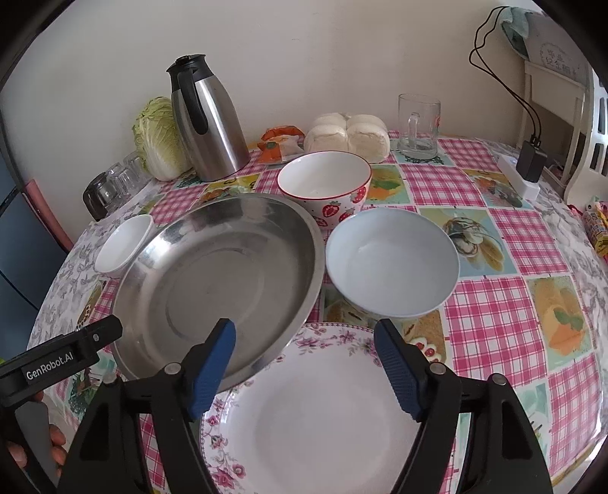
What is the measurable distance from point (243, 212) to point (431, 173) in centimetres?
30.7

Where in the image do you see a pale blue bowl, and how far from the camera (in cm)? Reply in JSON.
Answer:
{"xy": [391, 262], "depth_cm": 20.9}

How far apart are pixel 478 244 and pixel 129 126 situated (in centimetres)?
92.0

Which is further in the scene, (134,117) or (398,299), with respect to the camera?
(134,117)

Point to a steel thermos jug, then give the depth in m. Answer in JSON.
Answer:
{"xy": [205, 121], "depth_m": 0.316}

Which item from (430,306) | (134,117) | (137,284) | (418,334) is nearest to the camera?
(430,306)

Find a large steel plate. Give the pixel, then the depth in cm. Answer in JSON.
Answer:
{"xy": [216, 281], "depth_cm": 22.8}

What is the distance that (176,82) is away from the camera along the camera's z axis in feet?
0.952

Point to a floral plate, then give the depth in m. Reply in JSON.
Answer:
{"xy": [315, 410], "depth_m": 0.157}

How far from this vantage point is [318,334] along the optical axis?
18.1cm

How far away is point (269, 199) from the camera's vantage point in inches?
9.78

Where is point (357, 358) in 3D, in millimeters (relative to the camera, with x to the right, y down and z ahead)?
(44, 79, 174)

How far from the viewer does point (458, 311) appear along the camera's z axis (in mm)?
188

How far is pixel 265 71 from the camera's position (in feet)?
1.356

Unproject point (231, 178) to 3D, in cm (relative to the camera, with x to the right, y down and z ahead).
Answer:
(-14.3, -16.7, 43.2)

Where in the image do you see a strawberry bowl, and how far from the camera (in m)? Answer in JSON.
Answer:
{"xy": [323, 186], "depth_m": 0.324}

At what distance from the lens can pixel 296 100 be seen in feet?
1.544

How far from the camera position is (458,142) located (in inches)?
15.52

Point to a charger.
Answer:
(530, 163)

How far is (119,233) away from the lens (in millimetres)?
295

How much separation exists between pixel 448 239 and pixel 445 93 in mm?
506

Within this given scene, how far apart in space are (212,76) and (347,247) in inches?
16.46

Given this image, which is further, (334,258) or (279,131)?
(279,131)
